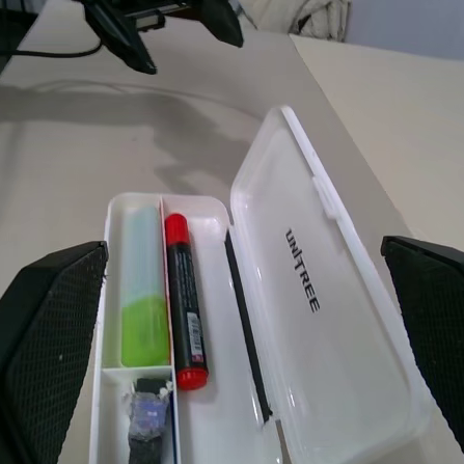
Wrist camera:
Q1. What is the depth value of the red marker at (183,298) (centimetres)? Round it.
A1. 23 centimetres

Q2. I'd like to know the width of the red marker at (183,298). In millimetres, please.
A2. 15 millimetres

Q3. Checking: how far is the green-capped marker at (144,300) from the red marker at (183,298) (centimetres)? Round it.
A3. 2 centimetres

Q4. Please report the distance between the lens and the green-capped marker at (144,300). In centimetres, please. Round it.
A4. 23 centimetres

